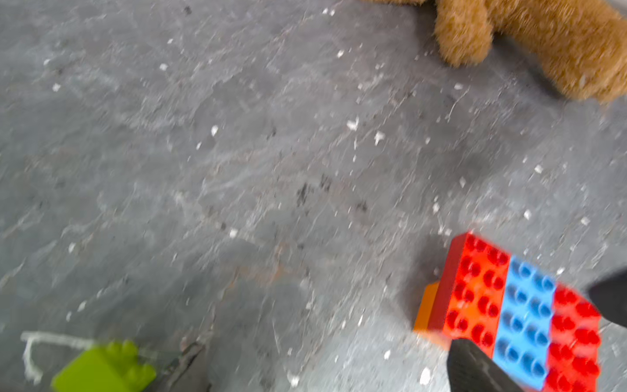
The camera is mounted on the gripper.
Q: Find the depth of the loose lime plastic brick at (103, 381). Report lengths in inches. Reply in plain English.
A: From the lens, the loose lime plastic brick at (103, 381) is about 5.6in away.
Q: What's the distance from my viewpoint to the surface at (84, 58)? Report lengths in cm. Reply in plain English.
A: The surface at (84, 58) sits 24.1cm from the camera.
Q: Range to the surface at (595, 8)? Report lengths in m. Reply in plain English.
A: Relative to the camera, the surface at (595, 8) sits at a depth of 0.252m.
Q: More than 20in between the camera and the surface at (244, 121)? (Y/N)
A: N
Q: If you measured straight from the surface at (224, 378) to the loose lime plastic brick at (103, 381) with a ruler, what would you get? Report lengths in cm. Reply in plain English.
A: A string stretched from the surface at (224, 378) to the loose lime plastic brick at (103, 381) would measure 5.8cm.
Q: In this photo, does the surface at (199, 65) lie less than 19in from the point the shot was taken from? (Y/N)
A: Y
